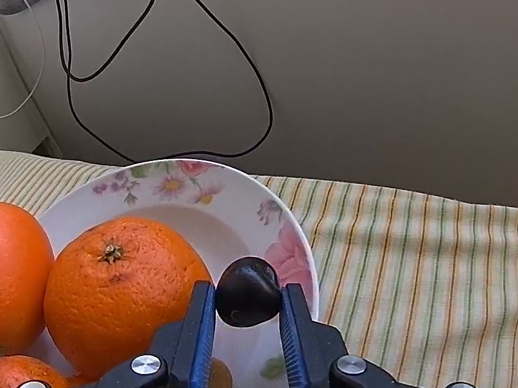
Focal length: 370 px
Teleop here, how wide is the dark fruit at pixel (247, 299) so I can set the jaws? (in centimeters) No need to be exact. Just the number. 2
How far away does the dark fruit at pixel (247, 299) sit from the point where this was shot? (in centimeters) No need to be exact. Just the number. 11
